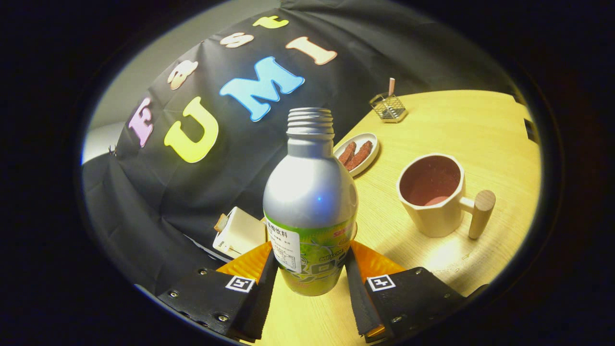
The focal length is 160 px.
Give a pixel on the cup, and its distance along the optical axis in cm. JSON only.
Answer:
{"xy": [440, 194], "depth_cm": 18.2}

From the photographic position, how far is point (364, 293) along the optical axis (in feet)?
0.198

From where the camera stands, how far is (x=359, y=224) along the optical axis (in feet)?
0.970

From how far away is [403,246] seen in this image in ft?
0.647

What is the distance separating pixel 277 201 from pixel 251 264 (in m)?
0.065

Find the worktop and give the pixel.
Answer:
[461,124]

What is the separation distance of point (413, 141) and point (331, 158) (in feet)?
1.267

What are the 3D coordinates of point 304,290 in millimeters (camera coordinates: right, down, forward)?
(-8, 129, 120)

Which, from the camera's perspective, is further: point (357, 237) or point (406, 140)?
point (406, 140)

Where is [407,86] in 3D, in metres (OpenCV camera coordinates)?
(0.595, -0.666, 0.684)

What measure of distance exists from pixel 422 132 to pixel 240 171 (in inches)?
28.65

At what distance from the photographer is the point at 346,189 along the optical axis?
89 millimetres

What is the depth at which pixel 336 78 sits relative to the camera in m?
0.671

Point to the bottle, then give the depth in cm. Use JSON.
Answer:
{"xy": [310, 202], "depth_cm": 8.1}

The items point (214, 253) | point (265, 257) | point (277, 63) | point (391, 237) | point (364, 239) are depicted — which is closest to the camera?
point (265, 257)

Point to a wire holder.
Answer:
(388, 106)

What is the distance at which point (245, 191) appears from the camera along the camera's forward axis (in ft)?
2.298

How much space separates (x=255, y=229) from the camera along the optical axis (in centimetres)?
47.0

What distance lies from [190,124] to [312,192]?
0.827 m

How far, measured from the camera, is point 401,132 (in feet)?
1.378

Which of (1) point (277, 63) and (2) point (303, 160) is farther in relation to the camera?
(1) point (277, 63)
